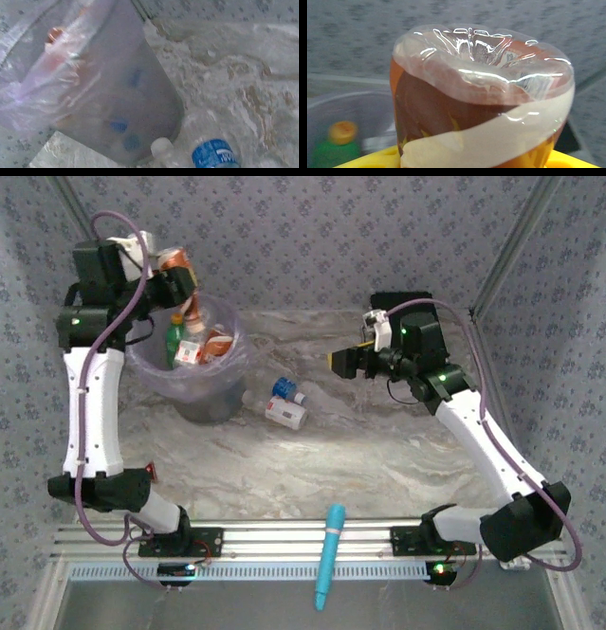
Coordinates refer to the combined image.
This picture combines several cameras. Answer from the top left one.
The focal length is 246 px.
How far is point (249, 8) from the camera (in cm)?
57.2
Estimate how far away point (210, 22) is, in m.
0.65
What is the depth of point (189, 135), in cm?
48.7
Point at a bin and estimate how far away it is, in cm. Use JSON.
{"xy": [118, 93], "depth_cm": 38.2}
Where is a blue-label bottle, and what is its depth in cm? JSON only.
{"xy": [215, 163], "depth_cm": 35.8}
